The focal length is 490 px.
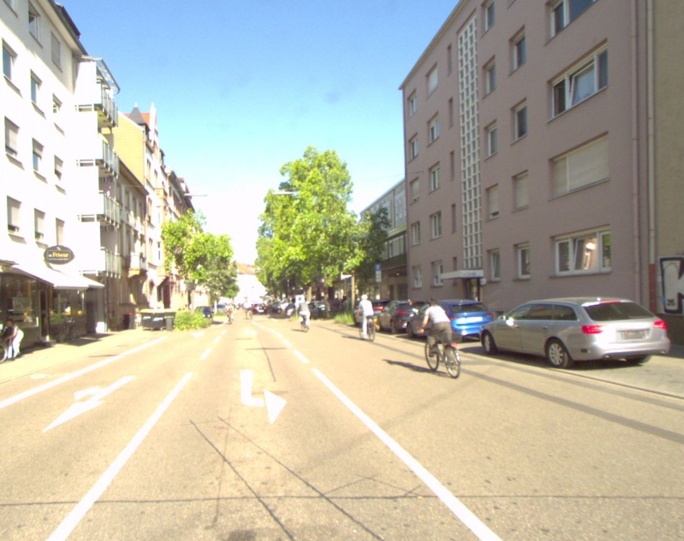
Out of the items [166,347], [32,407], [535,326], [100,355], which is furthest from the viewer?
[166,347]

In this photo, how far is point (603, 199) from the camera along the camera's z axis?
55.6 ft

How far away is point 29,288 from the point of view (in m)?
16.7

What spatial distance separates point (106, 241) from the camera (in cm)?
2547

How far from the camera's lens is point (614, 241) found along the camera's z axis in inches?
649

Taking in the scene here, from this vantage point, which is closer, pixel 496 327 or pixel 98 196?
pixel 496 327

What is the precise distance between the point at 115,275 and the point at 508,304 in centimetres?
1911

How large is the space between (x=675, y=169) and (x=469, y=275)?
1023cm

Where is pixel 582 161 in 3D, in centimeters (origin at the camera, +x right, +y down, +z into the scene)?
(740, -345, 1828)

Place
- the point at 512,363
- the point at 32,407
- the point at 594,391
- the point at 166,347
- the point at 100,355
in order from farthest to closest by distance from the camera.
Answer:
the point at 166,347 → the point at 100,355 → the point at 512,363 → the point at 594,391 → the point at 32,407

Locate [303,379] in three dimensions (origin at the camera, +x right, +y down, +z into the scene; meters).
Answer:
(-0.91, 2.33, 10.34)

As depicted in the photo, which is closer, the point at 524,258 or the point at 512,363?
the point at 512,363

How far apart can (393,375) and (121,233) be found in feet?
86.1

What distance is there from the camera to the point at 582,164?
18268 millimetres

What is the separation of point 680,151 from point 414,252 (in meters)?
19.7

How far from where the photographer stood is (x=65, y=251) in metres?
18.1

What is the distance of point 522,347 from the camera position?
12.6m

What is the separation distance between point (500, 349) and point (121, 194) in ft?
88.3

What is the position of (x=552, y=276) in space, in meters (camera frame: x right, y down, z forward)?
(7.07, 0.33, 19.44)

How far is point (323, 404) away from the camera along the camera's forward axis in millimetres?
7824

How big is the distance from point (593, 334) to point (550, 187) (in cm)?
1009

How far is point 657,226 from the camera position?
1505 centimetres

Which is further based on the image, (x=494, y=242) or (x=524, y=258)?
(x=494, y=242)
